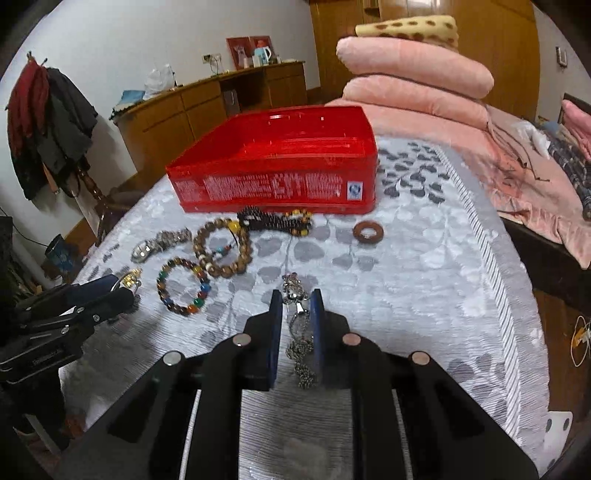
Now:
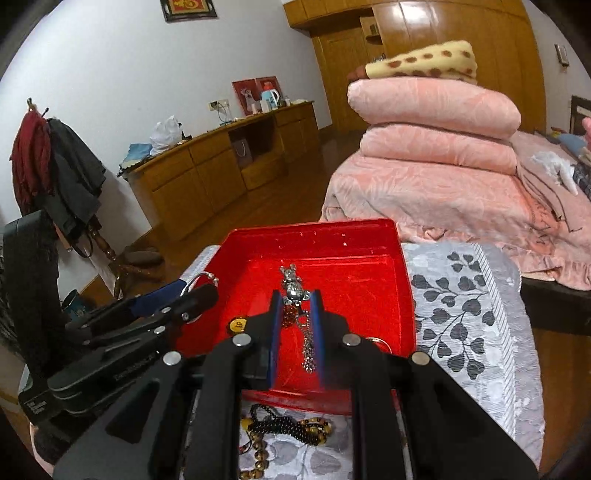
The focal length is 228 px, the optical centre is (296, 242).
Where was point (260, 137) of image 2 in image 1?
[249, 90]
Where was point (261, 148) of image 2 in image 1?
[249, 100]
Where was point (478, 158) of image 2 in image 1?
[451, 109]
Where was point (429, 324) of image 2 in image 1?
[391, 170]
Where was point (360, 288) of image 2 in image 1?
[334, 152]
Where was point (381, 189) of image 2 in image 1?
hidden
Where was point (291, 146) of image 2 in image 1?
[278, 100]
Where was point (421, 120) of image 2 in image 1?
[400, 72]
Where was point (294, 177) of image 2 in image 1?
hidden
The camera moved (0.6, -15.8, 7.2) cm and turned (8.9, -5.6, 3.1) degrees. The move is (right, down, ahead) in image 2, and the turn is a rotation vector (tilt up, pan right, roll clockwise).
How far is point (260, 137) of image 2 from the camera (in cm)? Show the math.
In image 1: (249, 90)
Lens distortion: too large to triangulate
Estimated depth: about 211.2 cm
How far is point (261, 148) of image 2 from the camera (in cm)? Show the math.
In image 1: (249, 100)
Lens distortion: too large to triangulate
Estimated depth: about 214.8 cm
